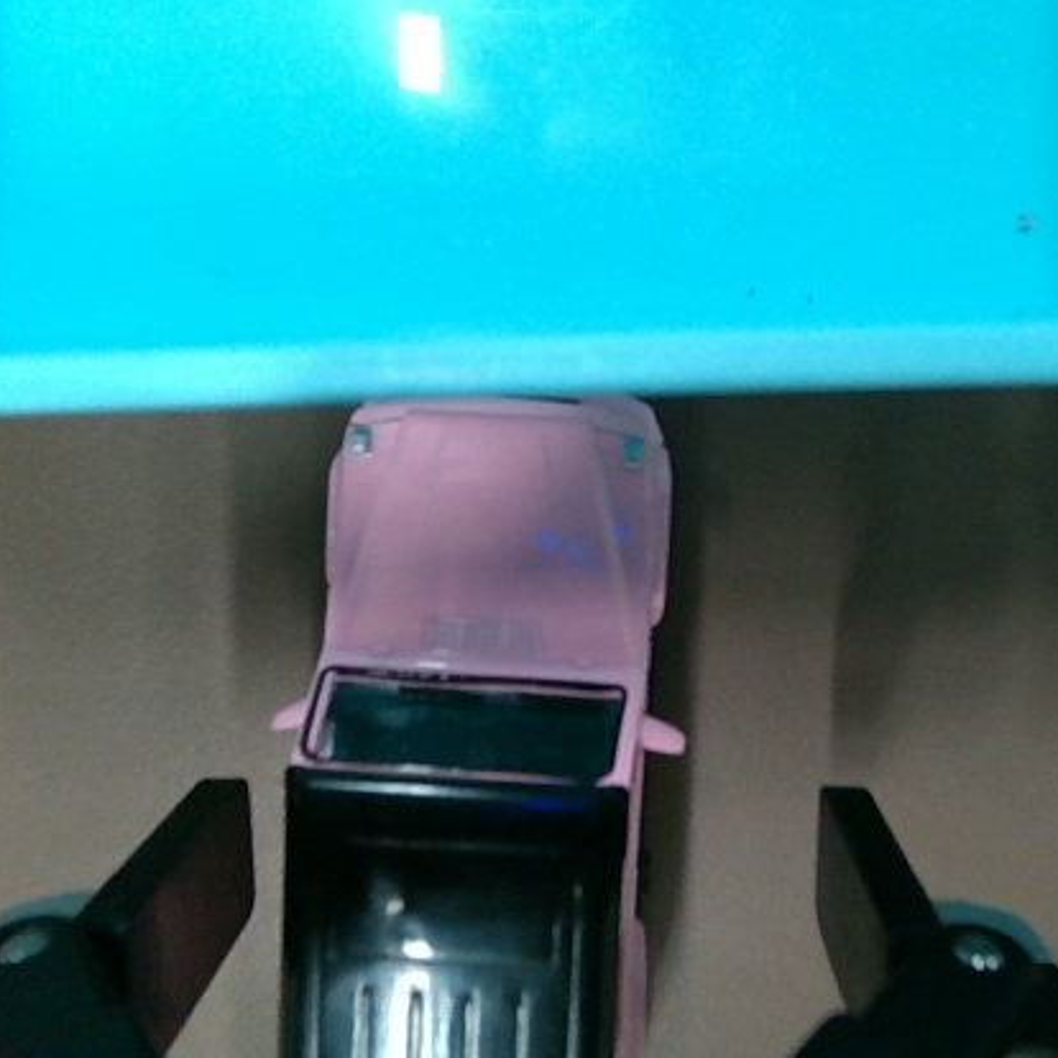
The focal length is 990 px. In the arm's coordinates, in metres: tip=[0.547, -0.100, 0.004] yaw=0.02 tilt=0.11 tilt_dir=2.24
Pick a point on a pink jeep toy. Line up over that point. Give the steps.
Pink jeep toy: at (463, 783)
Going straight down, the gripper lands at: (544, 808)
Offset right in the picture ≈ -0.006 m
Offset up in the picture ≈ 0.018 m
Picture right, in the arm's axes = (cos(yaw), sin(yaw)) = (cos(0.02), sin(0.02)) = (1.000, 0.020)
Picture up, in the arm's axes = (-sin(yaw), cos(yaw)) = (-0.020, 1.000)
Move = offset right × picture right + offset up × picture up = -0.006 × (1.000, 0.020) + 0.018 × (-0.020, 1.000) = (-0.006, 0.018) m
Target = tip + move = (0.547, -0.100) + (-0.006, 0.018) = (0.541, -0.082) m
Length of the move = √((-0.006)² + 0.018²) = 0.019 m
Already lined up (within 0.02 m)? 0.019 < 0.02, so yes
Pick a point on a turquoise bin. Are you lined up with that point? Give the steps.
Turquoise bin: at (249, 118)
Going straight down, the gripper lands at: (544, 808)
Offset right in the picture ≈ -0.050 m
Offset up in the picture ≈ 0.116 m
Picture right, in the arm's axes = (cos(yaw), sin(yaw)) = (cos(0.02), sin(0.02)) = (1.000, 0.020)
Picture up, in the arm's axes = (-sin(yaw), cos(yaw)) = (-0.020, 1.000)
Move = offset right × picture right + offset up × picture up = -0.050 × (1.000, 0.020) + 0.116 × (-0.020, 1.000) = (-0.052, 0.115) m
Target = tip + move = (0.547, -0.100) + (-0.052, 0.115) = (0.495, 0.015) m
Length of the move = √((-0.052)² + 0.115²) = 0.126 m
Lined up (within 0.02 m)? 0.126 ≥ 0.02, so no
